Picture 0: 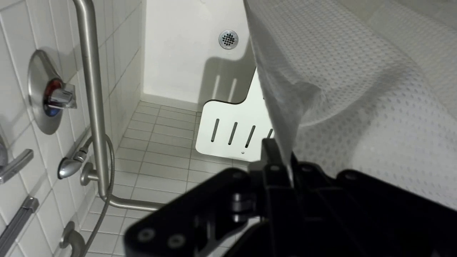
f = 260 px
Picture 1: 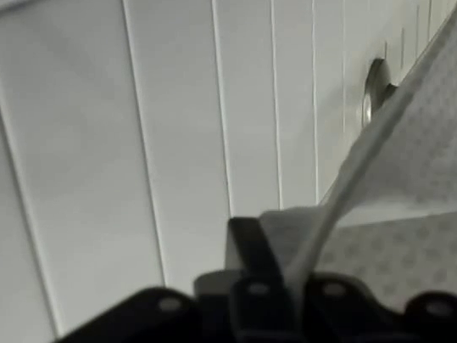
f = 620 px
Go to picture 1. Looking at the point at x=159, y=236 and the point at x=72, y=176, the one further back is the point at x=159, y=236.
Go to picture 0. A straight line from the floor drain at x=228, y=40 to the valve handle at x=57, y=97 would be 1108 mm long.
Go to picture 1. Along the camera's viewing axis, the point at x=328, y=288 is 130 mm out.
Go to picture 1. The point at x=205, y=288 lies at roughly 140 mm from the camera.
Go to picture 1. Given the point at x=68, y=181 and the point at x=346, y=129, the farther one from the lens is the point at x=346, y=129.
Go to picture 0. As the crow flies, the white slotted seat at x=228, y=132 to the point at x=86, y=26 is 826 mm.
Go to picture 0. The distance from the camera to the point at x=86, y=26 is 601 mm.
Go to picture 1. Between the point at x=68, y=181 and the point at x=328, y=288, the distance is 145 mm.
